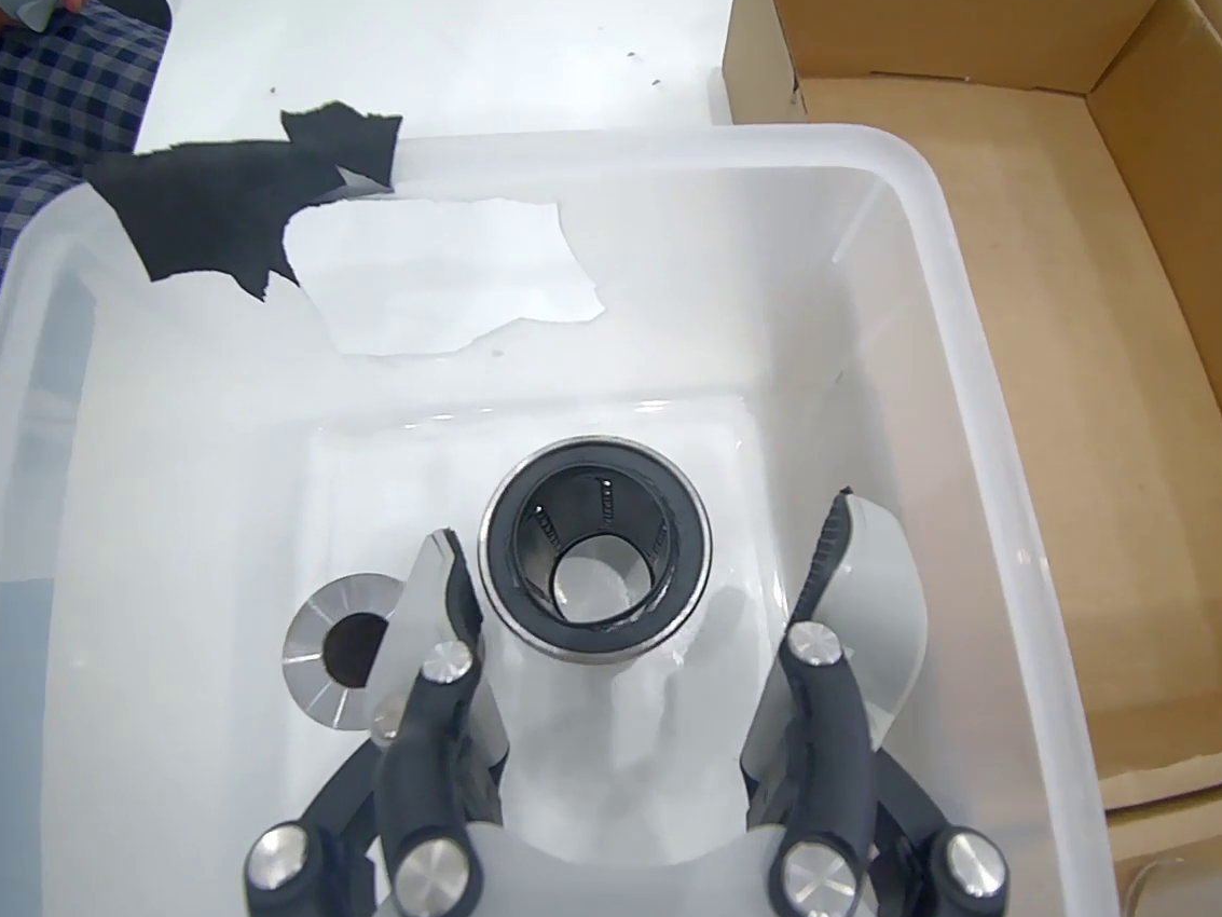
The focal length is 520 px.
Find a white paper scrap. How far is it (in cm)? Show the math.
Position in the image: (439, 278)
Edges: (296, 275), (587, 275)
Apparent size = 587 - 296 = 291 px
Real size ~ 7.2 cm
Distance from the camera = focal length * real size / apparent size = 520 * 7.2 / 291 = 12.9 cm
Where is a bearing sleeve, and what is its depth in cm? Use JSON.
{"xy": [601, 551], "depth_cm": 18.3}
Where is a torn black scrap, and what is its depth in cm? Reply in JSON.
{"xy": [227, 207], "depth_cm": 10.6}
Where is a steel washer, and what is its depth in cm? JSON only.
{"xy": [338, 647], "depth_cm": 12.6}
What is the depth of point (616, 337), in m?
0.163
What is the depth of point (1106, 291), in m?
0.217
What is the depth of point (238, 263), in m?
0.118
